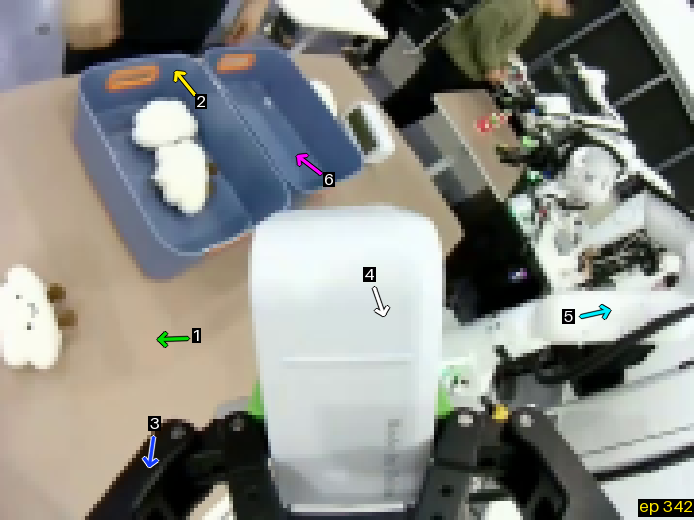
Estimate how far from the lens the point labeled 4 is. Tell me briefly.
It's about 9.1 centimetres away.
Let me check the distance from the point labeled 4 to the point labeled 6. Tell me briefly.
roughly 62.8 centimetres
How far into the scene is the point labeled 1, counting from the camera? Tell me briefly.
The point labeled 1 sits about 40.8 centimetres away.
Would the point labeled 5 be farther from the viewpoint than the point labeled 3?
Yes
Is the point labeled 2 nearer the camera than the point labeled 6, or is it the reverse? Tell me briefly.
Should be the point labeled 2.
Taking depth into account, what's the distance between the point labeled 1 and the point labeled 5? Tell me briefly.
They're about 75.5 centimetres apart.
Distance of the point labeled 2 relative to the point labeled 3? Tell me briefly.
55.1 centimetres or so.
